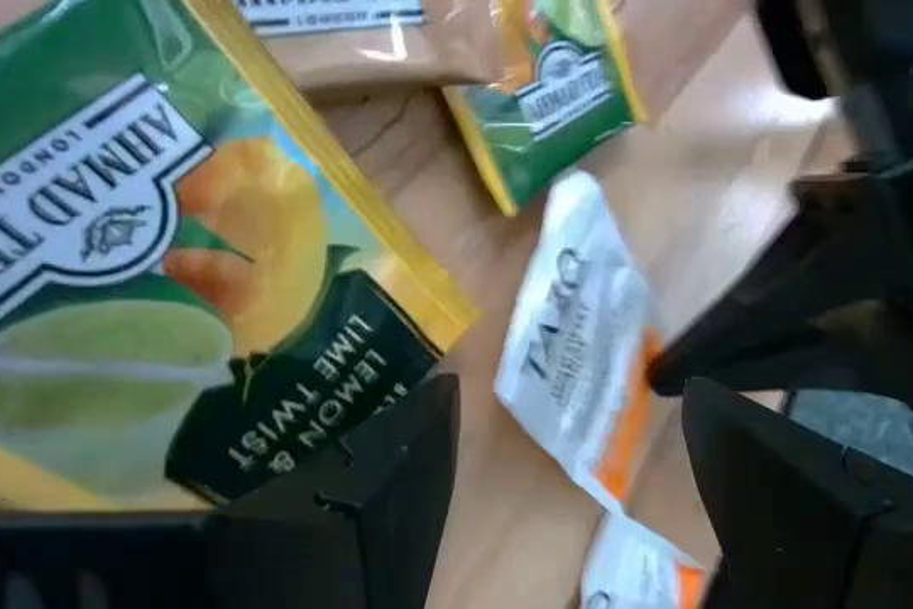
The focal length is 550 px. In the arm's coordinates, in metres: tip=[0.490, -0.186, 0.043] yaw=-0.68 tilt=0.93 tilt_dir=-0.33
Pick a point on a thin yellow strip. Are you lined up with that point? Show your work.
Thin yellow strip: at (437, 327)
Where the gripper would land if it went straight down: (496, 389)
Error right in the image: about -0.018 m
Error up in the image: about 0.015 m
Image right, in the arm's axes = (cos(yaw), sin(yaw)) = (cos(-0.68), sin(-0.68)) = (0.778, -0.629)
Image up, in the arm's axes = (-sin(yaw), cos(yaw)) = (0.629, 0.778)
Move = error right * image right + error up * image up = -0.018 * (0.778, -0.629) + 0.015 * (0.629, 0.778) = (-0.005, 0.023) m
New position = tip + move = (0.490, -0.186) + (-0.005, 0.023) = (0.485, -0.163) m
Distance to move = sqrt((-0.005)^2 + 0.023^2) = 0.024 m
Lined up (within 0.02 m)? 0.024 >= 0.02, so no
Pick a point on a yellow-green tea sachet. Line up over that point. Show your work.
Yellow-green tea sachet: at (227, 310)
Where the gripper would land if it went straight down: (496, 389)
Error right in the image: about -0.055 m
Error up in the image: about 0.021 m
Image right, in the arm's axes = (cos(yaw), sin(yaw)) = (cos(-0.68), sin(-0.68)) = (0.778, -0.629)
Image up, in the arm's axes = (-sin(yaw), cos(yaw)) = (0.629, 0.778)
Move = error right * image right + error up * image up = -0.055 * (0.778, -0.629) + 0.021 * (0.629, 0.778) = (-0.030, 0.051) m
New position = tip + move = (0.490, -0.186) + (-0.030, 0.051) = (0.460, -0.135) m
Distance to move = sqrt((-0.030)^2 + 0.051^2) = 0.059 m
Lined up before moving (within 0.02 m)? 0.059 >= 0.02, so no
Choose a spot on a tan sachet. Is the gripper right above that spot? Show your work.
Tan sachet: at (347, 43)
Where the gripper would land if it went straight down: (496, 389)
Error right in the image: about -0.038 m
Error up in the image: about 0.063 m
Image right, in the arm's axes = (cos(yaw), sin(yaw)) = (cos(-0.68), sin(-0.68)) = (0.778, -0.629)
Image up, in the arm's axes = (-sin(yaw), cos(yaw)) = (0.629, 0.778)
Move = error right * image right + error up * image up = -0.038 * (0.778, -0.629) + 0.063 * (0.629, 0.778) = (0.010, 0.073) m
New position = tip + move = (0.490, -0.186) + (0.010, 0.073) = (0.500, -0.113) m
Distance to move = sqrt(0.010^2 + 0.073^2) = 0.074 m
Lined up (within 0.02 m)? 0.074 >= 0.02, so no
